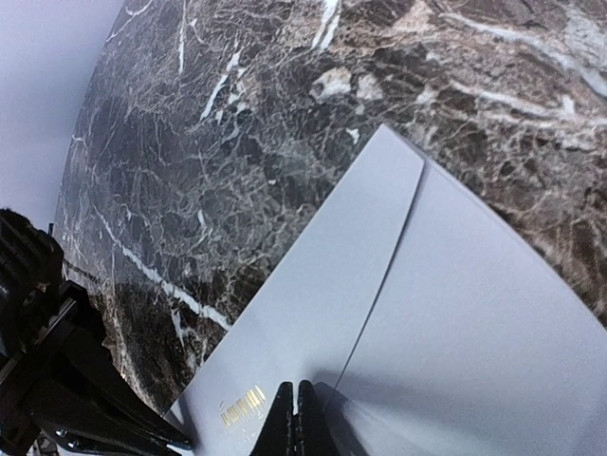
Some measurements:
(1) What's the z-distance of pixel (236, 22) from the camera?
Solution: 14.7 cm.
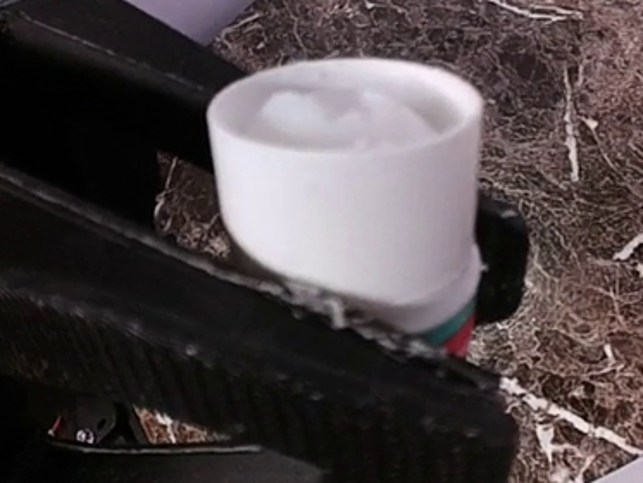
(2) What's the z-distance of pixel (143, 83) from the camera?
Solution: 6.9 cm.
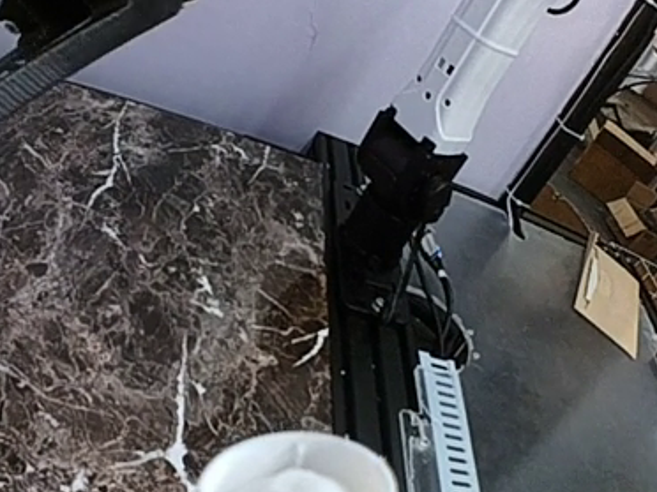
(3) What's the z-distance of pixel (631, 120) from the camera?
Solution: 376.5 cm.
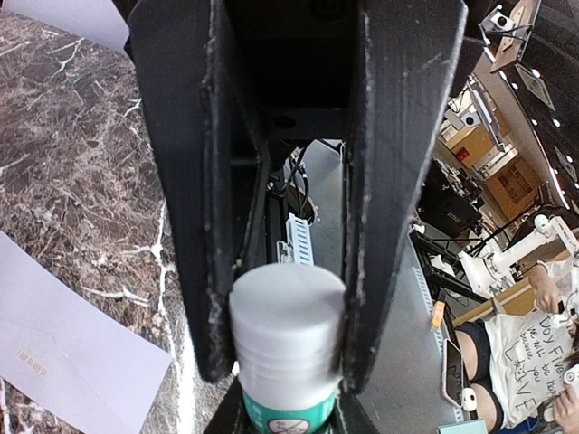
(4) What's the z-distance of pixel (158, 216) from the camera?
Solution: 36.3 cm.
